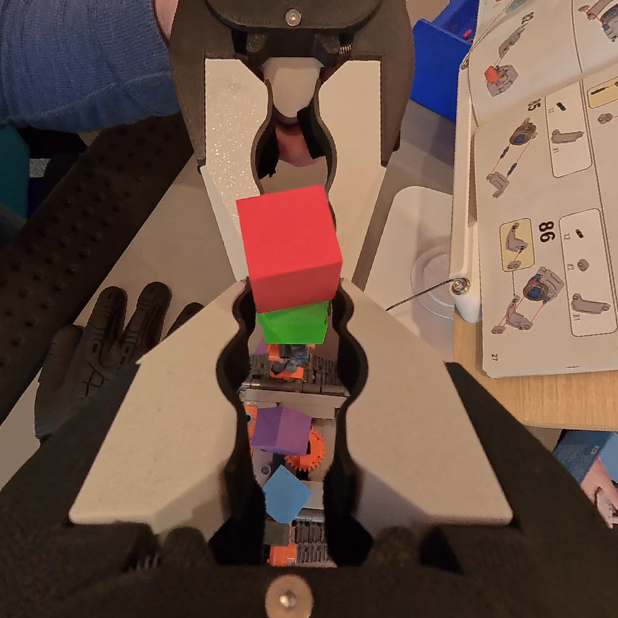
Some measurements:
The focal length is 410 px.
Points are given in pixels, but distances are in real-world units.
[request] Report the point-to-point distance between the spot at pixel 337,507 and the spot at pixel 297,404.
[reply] ~7.1 cm
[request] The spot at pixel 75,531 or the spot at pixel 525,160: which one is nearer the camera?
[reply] Going with the spot at pixel 75,531.
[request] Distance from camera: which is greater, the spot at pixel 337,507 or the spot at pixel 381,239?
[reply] The spot at pixel 381,239 is further.
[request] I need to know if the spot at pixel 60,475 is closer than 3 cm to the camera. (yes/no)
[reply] No.
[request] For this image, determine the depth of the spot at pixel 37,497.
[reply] It's about 6.2 cm away.
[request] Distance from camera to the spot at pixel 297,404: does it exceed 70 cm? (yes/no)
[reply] No.
